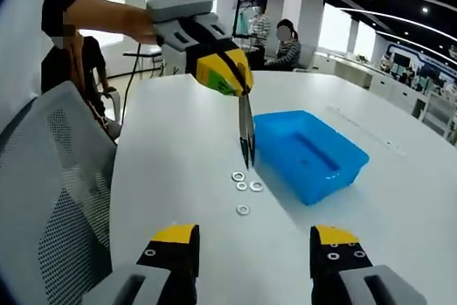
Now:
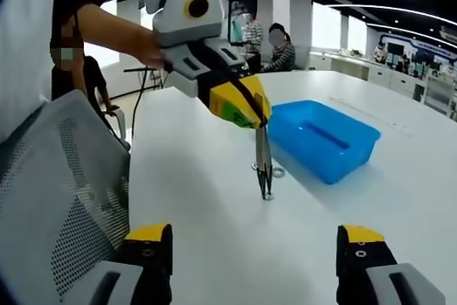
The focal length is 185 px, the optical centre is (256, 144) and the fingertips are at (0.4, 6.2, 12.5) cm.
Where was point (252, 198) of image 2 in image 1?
[226, 212]
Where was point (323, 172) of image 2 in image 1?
[303, 192]
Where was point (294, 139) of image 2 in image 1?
[280, 152]
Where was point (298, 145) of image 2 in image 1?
[282, 159]
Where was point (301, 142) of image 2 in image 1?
[285, 157]
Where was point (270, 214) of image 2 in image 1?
[243, 230]
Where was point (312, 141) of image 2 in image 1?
[298, 156]
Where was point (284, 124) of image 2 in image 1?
[271, 136]
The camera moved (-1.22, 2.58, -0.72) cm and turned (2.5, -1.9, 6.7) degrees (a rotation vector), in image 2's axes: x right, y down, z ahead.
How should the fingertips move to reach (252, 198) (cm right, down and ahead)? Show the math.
Match in image 1: (226, 212)
Lens distortion: small
Corrected for the turn = (226, 212) rotated by (-2.5, 1.9, -6.7) degrees = (240, 224)
Shift in y = 224 - 198 = 26 px
Pixels from centre = 224 - 144 = 80 px
Depth = (focal length * move down - pixels from centre * move ahead) / shift = (185 * 2.58 - 80 * (-0.72)) / 26 = (477.3 - (-57.6)) / 26 = 534.9 / 26 = 20.6 cm
Right of the camera ~ -0.5 cm
Down from the camera ~ 6.3 cm
Offset = (right, down, depth) - fingertips = (-0.5, 6.3, 20.6) - (0.4, 6.2, 12.5) = (-0.9, 0.1, 8.1) cm
Is that point where the fingertips would close? no
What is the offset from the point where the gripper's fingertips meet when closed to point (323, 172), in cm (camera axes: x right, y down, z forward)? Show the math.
Match in image 1: (303, 192)
Lens distortion: small
Corrected for the turn = (303, 192) rotated by (-2.5, 1.9, -6.7) degrees = (316, 195)
Shift in y = 195 - 172 = 23 px
Pixels from centre = 195 - 144 = 51 px
Depth = (focal length * move down - pixels from centre * move ahead) / shift = (185 * 2.58 - 51 * (-0.72)) / 23 = (477.3 - (-36.72)) / 23 = 514.02 / 23 = 22.3 cm
Right of the camera ~ 8.6 cm
Down from the camera ~ 3.6 cm
Offset = (right, down, depth) - fingertips = (8.6, 3.6, 22.3) - (0.4, 6.2, 12.5) = (8.2, -2.6, 9.8) cm
Is that point where the fingertips would close? no
